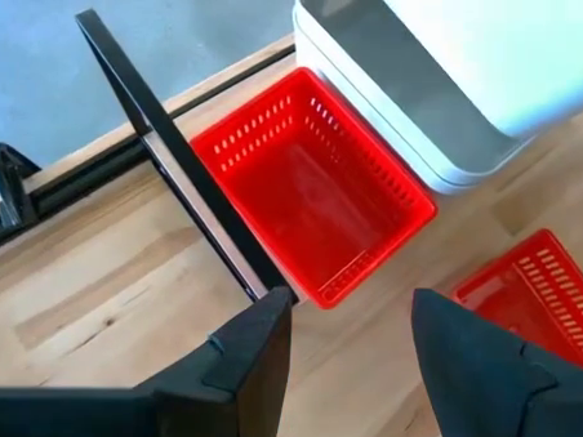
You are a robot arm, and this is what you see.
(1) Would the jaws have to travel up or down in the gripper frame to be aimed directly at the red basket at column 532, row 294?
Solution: down
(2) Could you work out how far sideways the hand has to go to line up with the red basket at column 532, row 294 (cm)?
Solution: right: 19.1
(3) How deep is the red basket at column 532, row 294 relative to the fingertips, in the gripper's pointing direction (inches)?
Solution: 10.3
